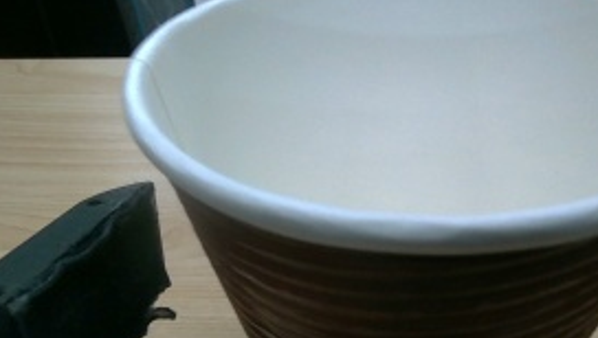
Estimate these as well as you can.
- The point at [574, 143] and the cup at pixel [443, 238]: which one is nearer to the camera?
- The cup at pixel [443, 238] sits closer.
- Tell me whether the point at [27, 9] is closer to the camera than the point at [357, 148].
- No.
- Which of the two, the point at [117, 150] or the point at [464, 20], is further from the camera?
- The point at [117, 150] is further.
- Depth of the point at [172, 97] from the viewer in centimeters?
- The depth is 8 cm.
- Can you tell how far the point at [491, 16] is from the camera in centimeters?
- Depth: 10 cm.
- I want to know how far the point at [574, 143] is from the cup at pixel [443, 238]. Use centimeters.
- It comes to 7 cm.
